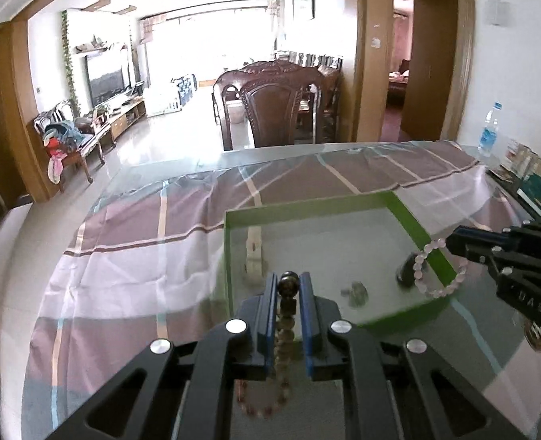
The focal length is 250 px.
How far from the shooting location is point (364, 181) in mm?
535

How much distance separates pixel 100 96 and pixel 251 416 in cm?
458.1

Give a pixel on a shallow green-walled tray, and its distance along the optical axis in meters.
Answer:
[414,226], 0.325 meters

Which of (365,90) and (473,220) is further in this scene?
(365,90)

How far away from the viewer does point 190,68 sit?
179.19 inches

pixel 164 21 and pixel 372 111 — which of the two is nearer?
pixel 372 111

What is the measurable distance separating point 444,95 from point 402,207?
283.8 centimetres

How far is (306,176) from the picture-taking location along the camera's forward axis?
1.841ft

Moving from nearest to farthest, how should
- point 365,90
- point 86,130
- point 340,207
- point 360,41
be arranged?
point 340,207, point 360,41, point 365,90, point 86,130

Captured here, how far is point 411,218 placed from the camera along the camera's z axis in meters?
0.331

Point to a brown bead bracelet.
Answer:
(286, 306)

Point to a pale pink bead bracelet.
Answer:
(438, 271)

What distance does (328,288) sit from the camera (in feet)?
1.070

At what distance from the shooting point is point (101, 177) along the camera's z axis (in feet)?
7.593

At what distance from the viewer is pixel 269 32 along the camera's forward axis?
4410mm

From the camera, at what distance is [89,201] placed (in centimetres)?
195.0

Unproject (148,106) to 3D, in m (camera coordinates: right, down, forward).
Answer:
(-2.381, -2.164, 3.968)

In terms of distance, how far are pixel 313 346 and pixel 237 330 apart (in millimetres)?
25

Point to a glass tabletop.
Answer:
(273, 154)

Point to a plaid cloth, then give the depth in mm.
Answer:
(138,255), 390 mm

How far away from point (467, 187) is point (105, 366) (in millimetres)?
862

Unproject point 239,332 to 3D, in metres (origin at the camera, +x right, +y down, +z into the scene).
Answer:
(-0.010, 0.036, 0.073)
